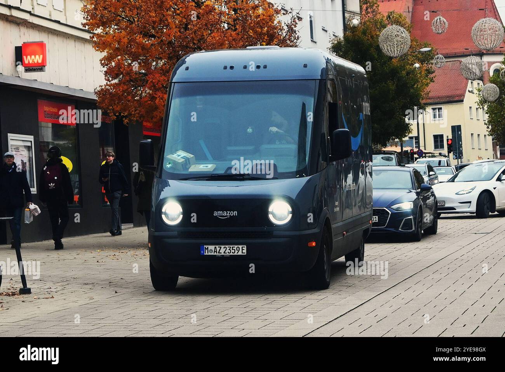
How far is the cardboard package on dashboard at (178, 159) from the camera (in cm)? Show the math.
Opposite edges: (165, 162), (195, 161)
Actual size ≈ 35.1 cm
Apparent size = √((195 − 165)² + (162 − 161)²) = 30 px
Focal length ≈ 900 px
Distance from the camera = focal length × actual size / apparent size = 900 × 35.1 / 30 = 1053.0 cm
